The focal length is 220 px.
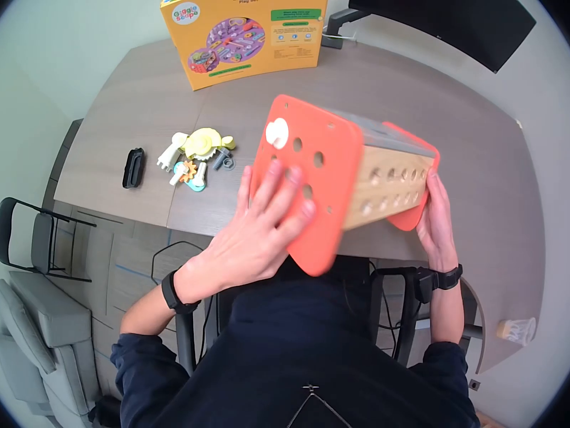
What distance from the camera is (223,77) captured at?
0.53 m

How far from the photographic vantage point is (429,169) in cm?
29.0

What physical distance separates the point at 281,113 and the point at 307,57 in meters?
0.47

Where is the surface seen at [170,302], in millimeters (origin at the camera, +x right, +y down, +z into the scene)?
(-159, 125, 258)

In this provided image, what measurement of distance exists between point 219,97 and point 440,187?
584mm

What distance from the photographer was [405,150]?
23.1cm

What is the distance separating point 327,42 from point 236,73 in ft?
1.27

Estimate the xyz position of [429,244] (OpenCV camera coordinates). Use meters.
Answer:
(0.249, 0.054, 0.315)

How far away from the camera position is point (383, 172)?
8.32 inches

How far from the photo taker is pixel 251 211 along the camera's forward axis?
0.856 feet

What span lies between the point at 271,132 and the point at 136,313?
0.33 m

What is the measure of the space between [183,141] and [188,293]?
0.36 metres

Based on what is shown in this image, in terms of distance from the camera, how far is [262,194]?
0.25 m

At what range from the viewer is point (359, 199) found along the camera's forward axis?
20.5 cm

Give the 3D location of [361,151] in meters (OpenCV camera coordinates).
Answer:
(0.063, -0.050, 0.166)

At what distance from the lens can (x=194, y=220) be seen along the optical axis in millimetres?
466

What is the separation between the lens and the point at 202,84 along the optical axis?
530mm
